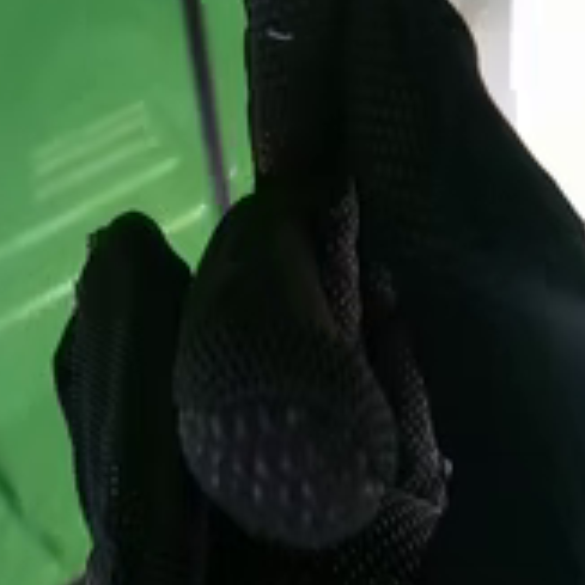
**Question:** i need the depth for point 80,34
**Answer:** Approx. 99.3 cm.

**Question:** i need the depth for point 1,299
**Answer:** Approx. 104.8 cm.

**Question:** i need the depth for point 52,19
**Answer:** Approx. 95.7 cm.

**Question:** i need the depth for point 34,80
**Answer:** Approx. 98.0 cm.

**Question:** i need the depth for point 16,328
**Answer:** Approx. 106.8 cm.

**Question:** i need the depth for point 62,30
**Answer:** Approx. 97.2 cm.

